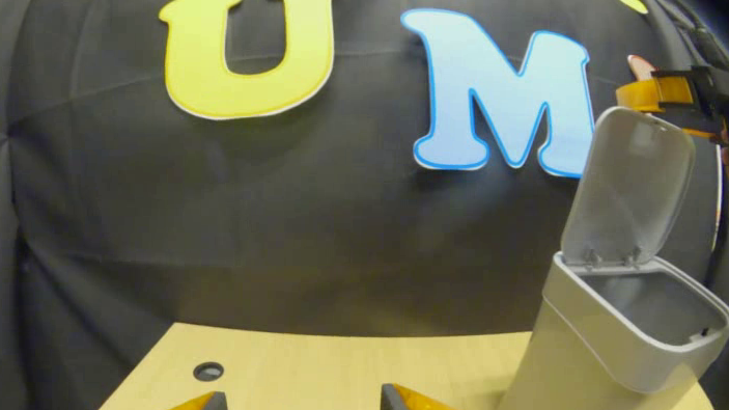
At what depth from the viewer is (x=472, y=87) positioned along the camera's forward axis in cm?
51.4

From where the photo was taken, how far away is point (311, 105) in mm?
508

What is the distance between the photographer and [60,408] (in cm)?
45.0

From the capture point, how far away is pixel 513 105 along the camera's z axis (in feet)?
1.71

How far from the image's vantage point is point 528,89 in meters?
0.52

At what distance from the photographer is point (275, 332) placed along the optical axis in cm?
59.4

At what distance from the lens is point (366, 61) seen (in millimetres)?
507

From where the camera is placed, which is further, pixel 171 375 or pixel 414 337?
pixel 414 337

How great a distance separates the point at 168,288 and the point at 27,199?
1.545ft

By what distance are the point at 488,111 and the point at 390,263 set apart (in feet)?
1.14

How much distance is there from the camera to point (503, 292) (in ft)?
1.90

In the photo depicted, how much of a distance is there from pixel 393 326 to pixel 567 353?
0.38 metres

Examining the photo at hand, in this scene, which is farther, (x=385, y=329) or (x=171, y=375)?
(x=385, y=329)

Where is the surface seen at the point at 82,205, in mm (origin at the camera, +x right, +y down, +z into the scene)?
(-588, -22, 509)

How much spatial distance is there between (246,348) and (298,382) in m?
0.14

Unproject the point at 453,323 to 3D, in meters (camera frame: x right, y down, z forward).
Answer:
(0.185, 0.255, 0.595)

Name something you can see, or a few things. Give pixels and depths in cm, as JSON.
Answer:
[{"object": "table", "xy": [301, 365], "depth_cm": 51.7}]
